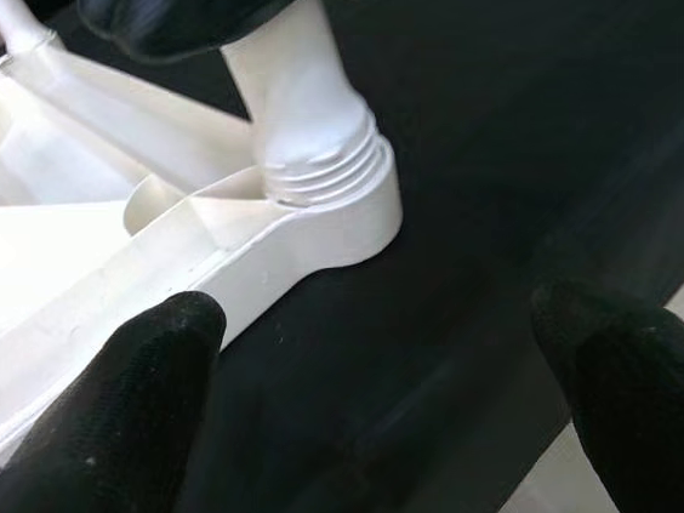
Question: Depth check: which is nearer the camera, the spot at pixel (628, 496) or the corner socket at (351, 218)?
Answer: the spot at pixel (628, 496)

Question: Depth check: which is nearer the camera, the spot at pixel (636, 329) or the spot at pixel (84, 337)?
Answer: the spot at pixel (636, 329)

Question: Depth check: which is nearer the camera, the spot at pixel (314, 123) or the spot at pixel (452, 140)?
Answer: the spot at pixel (314, 123)

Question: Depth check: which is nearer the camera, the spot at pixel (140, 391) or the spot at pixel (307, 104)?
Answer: the spot at pixel (140, 391)

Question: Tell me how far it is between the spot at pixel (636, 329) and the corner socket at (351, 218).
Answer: 13.8 cm

